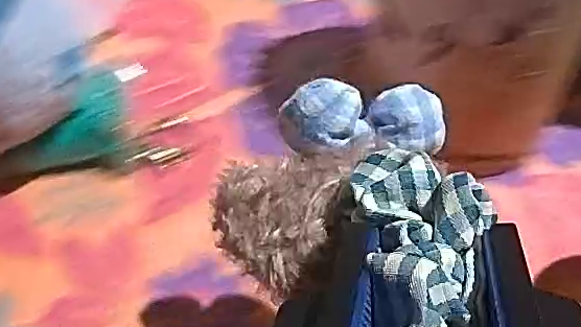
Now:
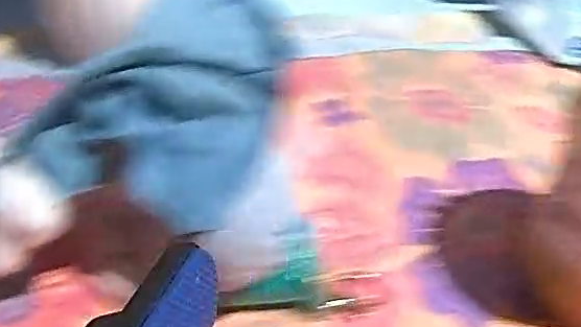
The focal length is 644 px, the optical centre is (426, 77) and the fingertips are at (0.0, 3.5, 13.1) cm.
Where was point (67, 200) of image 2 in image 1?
out of view
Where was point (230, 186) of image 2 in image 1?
out of view
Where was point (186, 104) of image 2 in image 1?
out of view
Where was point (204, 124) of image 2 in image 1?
out of view
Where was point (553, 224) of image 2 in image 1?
[384, 42]
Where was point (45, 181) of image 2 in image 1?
out of view
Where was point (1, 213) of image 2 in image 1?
out of view
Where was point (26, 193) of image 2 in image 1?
out of view
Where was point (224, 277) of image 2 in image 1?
[1, 123]
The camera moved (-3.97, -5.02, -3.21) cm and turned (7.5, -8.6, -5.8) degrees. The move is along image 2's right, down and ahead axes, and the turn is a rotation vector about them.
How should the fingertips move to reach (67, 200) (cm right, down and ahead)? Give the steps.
Match in image 1: out of view, so can't triangulate
Estimated depth ~ 22.3 cm
Right of the camera ~ -14.2 cm
Down from the camera ~ 4.8 cm
From the fingertips = (right, down, depth) - fingertips = (-14.2, 4.8, 22.3) - (0.0, 3.5, 13.1) = (-14.2, 1.3, 9.2) cm
Between the fingers? no
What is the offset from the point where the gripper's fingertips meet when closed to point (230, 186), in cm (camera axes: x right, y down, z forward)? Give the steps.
Match in image 1: out of view, so can't triangulate
Estimated depth ~ 22.8 cm
Right of the camera ~ -7.3 cm
Down from the camera ~ 4.0 cm
From the fingertips = (right, down, depth) - fingertips = (-7.3, 4.0, 22.8) - (0.0, 3.5, 13.1) = (-7.3, 0.5, 9.7) cm
Between the fingers? no
